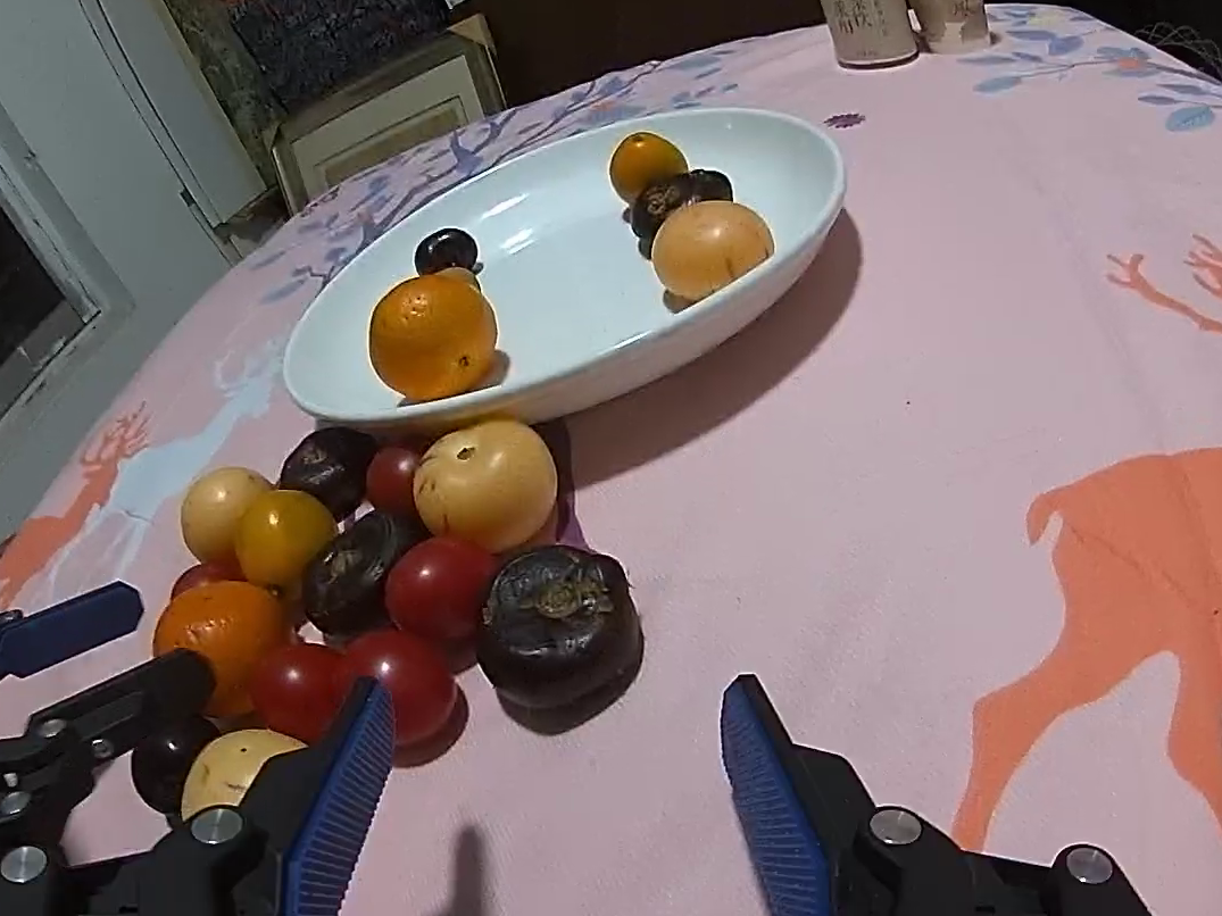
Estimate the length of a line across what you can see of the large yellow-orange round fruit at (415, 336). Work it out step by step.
Actual span: about 4.6 cm
Endpoints: (368, 336), (497, 336)
Apparent span = 497 - 368 = 129 px
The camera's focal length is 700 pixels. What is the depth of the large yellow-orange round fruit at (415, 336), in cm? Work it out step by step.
Distance = focal length * actual span / apparent span = 700 * 4.6 / 129 = 25.0 cm
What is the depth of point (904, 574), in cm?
14.7
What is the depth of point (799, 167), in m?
0.26
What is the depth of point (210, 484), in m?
0.24
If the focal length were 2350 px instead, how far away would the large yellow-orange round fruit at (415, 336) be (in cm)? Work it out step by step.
Distance = focal length * actual span / apparent span = 2350 * 4.6 / 129 = 83.8 cm
